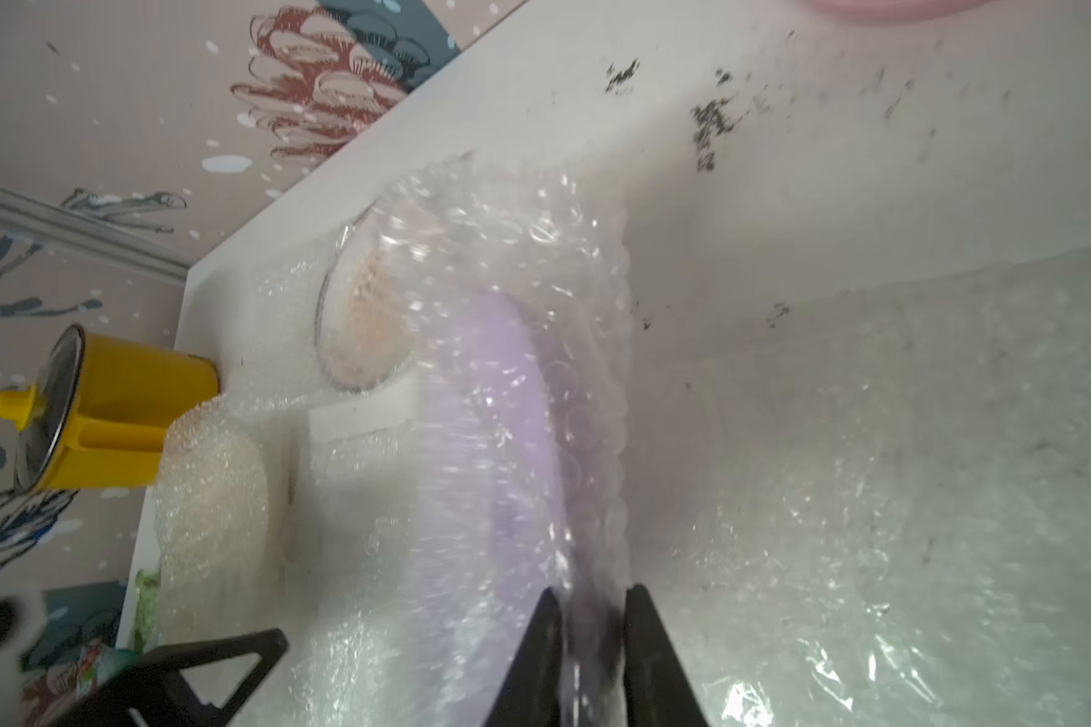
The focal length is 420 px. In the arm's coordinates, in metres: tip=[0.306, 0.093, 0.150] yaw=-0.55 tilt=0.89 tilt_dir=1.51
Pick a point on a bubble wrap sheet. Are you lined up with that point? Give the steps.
Bubble wrap sheet: pixel (391, 536)
Where the gripper would land if lowered vertically: (595, 607)
Gap right in the picture: about -0.259 m
Gap up in the picture: about -0.004 m
Picture right, in the arm's axes = (cos(yaw), sin(yaw)) = (cos(-0.55), sin(-0.55)) = (0.853, -0.523)
Picture up, in the arm's axes = (-sin(yaw), cos(yaw)) = (0.523, 0.853)
Move = gap right * picture right + gap up * picture up = -0.259 * (0.853, -0.523) + (-0.004) * (0.523, 0.853) = (-0.223, 0.132) m
Goal = tip + move = (0.306, 0.093) + (-0.223, 0.132) = (0.083, 0.225) m
Distance to move = sqrt((-0.223)^2 + 0.132^2) = 0.259 m
Lined up (within 0.02 m)? 0.259 >= 0.02, so no
